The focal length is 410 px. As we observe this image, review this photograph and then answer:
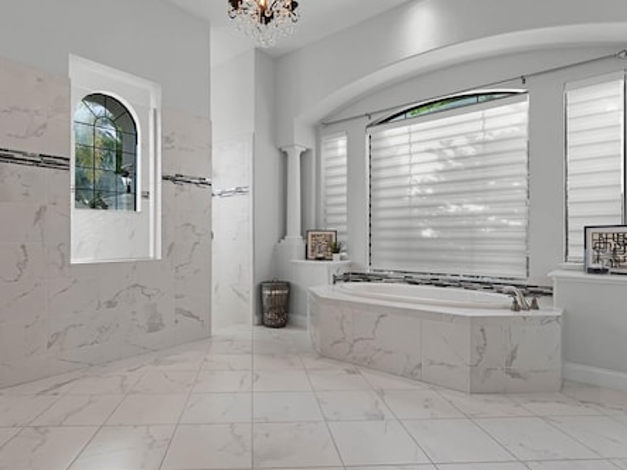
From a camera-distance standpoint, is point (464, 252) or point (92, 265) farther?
point (464, 252)

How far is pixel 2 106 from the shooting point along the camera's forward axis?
8.52ft

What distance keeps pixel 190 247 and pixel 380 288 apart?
74.4 inches

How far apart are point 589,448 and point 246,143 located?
397 centimetres

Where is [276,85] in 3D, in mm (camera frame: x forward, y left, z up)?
(4976, 468, 1814)

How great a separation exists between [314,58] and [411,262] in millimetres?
2487

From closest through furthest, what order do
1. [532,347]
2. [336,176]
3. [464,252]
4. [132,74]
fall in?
1. [532,347]
2. [132,74]
3. [464,252]
4. [336,176]

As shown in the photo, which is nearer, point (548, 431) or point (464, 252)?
point (548, 431)

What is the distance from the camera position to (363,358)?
3242mm

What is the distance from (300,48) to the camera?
477 centimetres

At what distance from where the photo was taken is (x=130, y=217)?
3.82 meters

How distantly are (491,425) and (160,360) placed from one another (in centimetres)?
243

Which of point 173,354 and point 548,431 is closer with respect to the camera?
point 548,431

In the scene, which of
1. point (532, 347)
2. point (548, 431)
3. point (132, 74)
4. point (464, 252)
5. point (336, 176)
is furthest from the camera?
point (336, 176)

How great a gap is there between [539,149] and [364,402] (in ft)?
8.38

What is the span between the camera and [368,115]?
468 cm

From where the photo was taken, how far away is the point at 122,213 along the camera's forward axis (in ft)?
12.5

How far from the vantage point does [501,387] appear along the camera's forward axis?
2.79 meters

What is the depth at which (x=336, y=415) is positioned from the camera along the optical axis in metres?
2.33

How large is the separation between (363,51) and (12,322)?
3.90 meters

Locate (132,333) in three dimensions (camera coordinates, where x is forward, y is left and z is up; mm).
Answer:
(3388, 1572, -850)

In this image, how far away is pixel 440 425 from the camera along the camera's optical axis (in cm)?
227

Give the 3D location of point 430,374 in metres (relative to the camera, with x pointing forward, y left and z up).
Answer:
(2.91, -0.79, -0.96)
